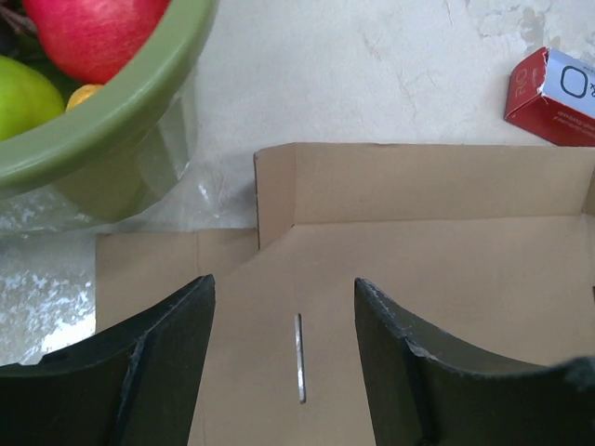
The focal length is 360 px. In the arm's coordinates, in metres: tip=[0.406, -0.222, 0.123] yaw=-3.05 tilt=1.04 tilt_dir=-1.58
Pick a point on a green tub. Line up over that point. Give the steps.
Green tub: at (91, 141)
Where the gripper would land: (262, 288)
Gap right in the image ≈ -0.054 m
Gap up in the image ≈ 0.031 m
Image right, in the arm's axes = (cos(yaw), sin(yaw)) = (cos(-3.05), sin(-3.05)) = (-0.996, -0.091)
Image up, in the arm's axes = (-sin(yaw), cos(yaw)) = (0.091, -0.996)
Move = gap right × image right + gap up × image up = -0.054 × (-0.996, -0.091) + 0.031 × (0.091, -0.996) = (0.057, -0.026) m
New position = tip + move = (0.406, -0.222) + (0.057, -0.026) = (0.463, -0.248) m
Distance to move = √(0.057² + (-0.026)²) = 0.063 m
Lined up already (within 0.02 m)? 0.063 ≥ 0.02, so no
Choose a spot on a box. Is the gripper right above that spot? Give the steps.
Box: at (550, 104)
Where the gripper would land: (262, 288)
Gap right in the image ≈ 0.218 m
Gap up in the image ≈ 0.142 m
Image right, in the arm's axes = (cos(yaw), sin(yaw)) = (cos(-3.05), sin(-3.05)) = (-0.996, -0.091)
Image up, in the arm's axes = (-sin(yaw), cos(yaw)) = (0.091, -0.996)
Move = gap right × image right + gap up × image up = 0.218 × (-0.996, -0.091) + 0.142 × (0.091, -0.996) = (-0.204, -0.161) m
New position = tip + move = (0.406, -0.222) + (-0.204, -0.161) = (0.202, -0.383) m
Distance to move = √((-0.204)² + (-0.161)²) = 0.260 m
Lined up (within 0.02 m)? 0.260 ≥ 0.02, so no
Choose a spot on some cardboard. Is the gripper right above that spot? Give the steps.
Cardboard: at (474, 234)
Where the gripper would land: (262, 288)
Gap right in the image ≈ 0.169 m
Gap up in the image ≈ 0.044 m
Image right, in the arm's axes = (cos(yaw), sin(yaw)) = (cos(-3.05), sin(-3.05)) = (-0.996, -0.091)
Image up, in the arm's axes = (-sin(yaw), cos(yaw)) = (0.091, -0.996)
Move = gap right × image right + gap up × image up = 0.169 × (-0.996, -0.091) + 0.044 × (0.091, -0.996) = (-0.164, -0.059) m
New position = tip + move = (0.406, -0.222) + (-0.164, -0.059) = (0.242, -0.281) m
Distance to move = √((-0.164)² + (-0.059)²) = 0.174 m
Lined up (within 0.02 m)? 0.174 ≥ 0.02, so no
